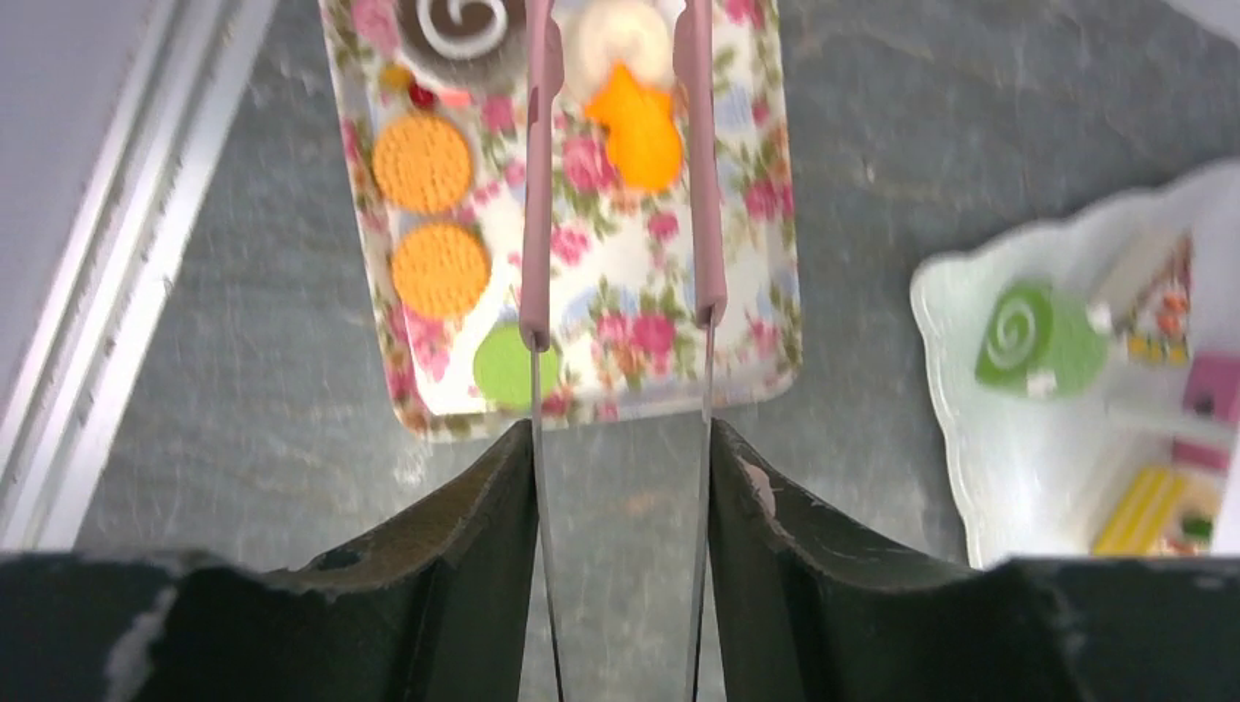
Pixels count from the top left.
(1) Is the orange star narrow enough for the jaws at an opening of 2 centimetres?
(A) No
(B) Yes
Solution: A
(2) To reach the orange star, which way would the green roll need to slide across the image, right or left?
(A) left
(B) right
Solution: A
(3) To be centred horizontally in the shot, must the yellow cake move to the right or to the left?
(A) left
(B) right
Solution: A
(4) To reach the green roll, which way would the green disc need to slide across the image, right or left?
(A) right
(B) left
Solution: A
